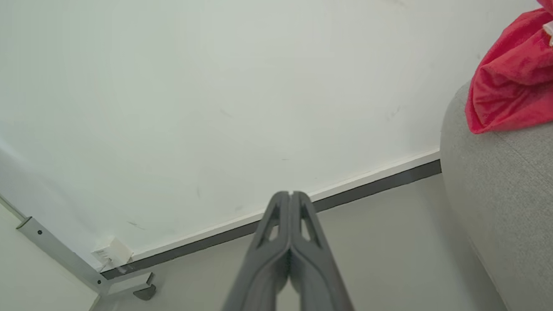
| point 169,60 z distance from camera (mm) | 701 |
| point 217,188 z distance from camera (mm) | 871 |
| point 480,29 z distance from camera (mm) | 595 |
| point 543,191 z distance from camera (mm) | 243 |
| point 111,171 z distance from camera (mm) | 880 |
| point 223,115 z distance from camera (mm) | 755 |
